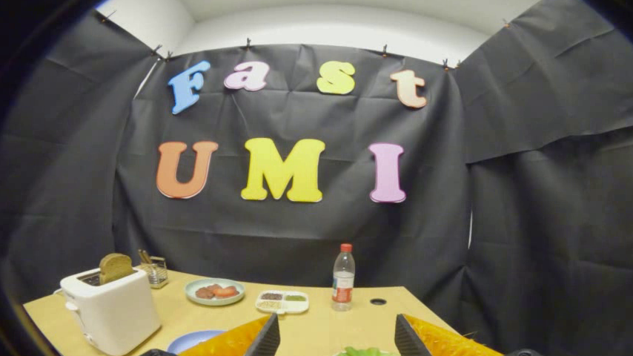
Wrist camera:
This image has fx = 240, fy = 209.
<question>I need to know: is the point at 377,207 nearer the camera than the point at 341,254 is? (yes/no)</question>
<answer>No.</answer>
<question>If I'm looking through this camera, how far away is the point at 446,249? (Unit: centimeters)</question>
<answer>96.8 centimeters.</answer>
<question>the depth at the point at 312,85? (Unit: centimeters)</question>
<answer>115.0 centimeters.</answer>
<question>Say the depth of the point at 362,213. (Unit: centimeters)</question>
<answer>103.8 centimeters.</answer>
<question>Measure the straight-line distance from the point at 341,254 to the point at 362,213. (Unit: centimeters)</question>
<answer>40.7 centimeters.</answer>
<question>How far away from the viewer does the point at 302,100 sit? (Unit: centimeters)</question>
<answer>114.1 centimeters.</answer>
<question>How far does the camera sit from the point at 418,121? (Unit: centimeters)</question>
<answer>109.3 centimeters.</answer>
